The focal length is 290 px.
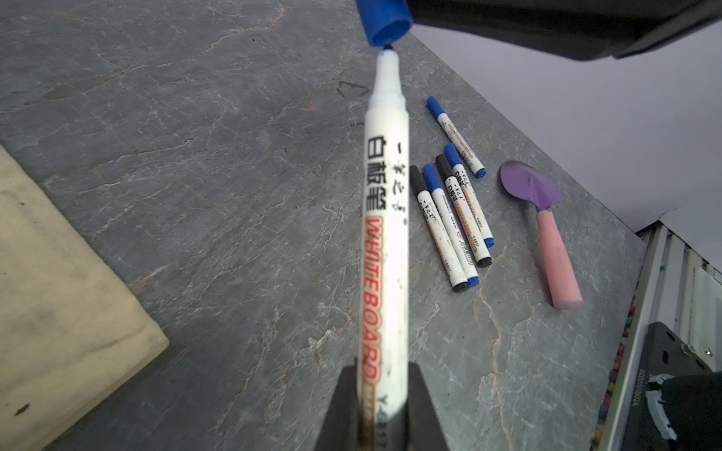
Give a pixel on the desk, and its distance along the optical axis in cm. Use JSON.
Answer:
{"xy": [182, 146], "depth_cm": 26.0}

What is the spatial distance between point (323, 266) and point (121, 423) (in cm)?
14.1

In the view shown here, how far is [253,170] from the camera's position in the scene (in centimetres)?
26.7

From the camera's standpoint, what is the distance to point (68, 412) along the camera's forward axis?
15.4 cm

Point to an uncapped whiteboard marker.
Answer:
(384, 242)

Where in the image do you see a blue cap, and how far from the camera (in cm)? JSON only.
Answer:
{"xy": [382, 17], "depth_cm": 7.7}

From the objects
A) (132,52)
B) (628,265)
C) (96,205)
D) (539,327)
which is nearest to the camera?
(96,205)

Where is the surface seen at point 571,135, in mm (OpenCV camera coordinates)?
(338, -135, 440)

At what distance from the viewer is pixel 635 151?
1.333 ft

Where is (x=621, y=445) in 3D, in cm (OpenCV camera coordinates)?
(21.2, 16.8, 22.6)

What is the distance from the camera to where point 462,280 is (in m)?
0.254

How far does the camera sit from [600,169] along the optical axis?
0.440 meters

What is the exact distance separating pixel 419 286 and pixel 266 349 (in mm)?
132

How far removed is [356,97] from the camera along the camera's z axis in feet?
1.219

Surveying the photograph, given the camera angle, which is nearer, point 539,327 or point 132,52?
point 539,327

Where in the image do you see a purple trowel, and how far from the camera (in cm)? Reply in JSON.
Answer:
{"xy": [547, 233], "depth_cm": 30.3}

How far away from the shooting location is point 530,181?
1.141ft

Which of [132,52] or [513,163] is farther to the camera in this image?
[513,163]

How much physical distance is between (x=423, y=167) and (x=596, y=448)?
278mm

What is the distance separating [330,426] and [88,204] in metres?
0.247

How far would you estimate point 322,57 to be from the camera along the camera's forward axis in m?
0.397
